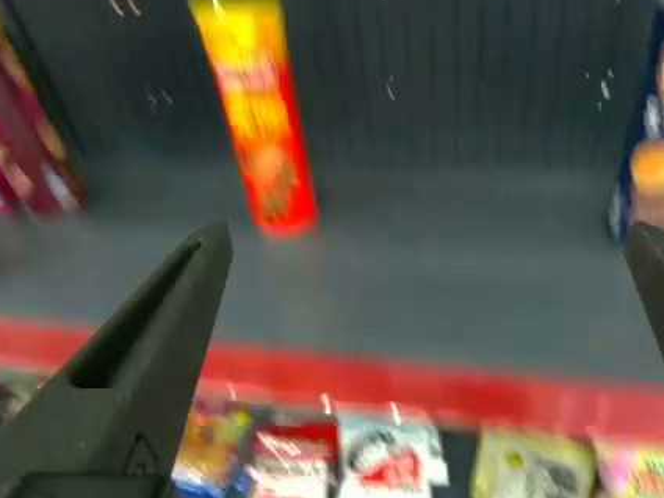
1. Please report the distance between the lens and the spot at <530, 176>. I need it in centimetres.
54.1
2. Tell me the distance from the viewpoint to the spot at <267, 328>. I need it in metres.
0.405
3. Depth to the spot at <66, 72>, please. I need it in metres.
0.678
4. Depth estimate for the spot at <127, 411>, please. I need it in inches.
3.2
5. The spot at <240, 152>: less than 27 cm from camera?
No
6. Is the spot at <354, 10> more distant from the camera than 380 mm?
Yes
